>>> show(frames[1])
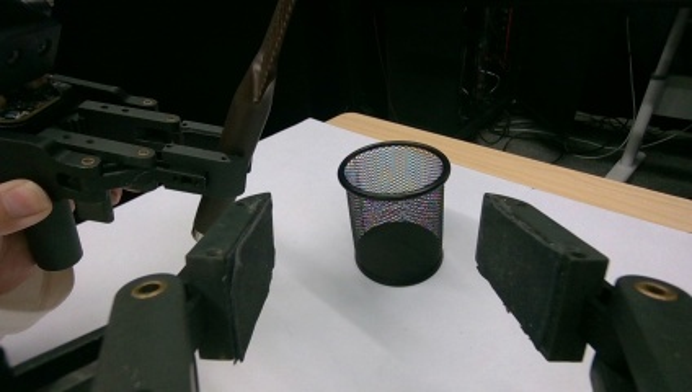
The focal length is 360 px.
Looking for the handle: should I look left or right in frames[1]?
left
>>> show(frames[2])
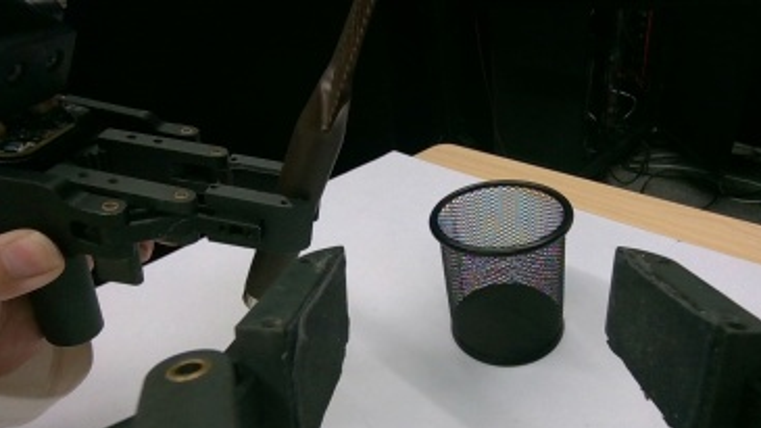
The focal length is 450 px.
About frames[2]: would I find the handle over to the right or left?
left
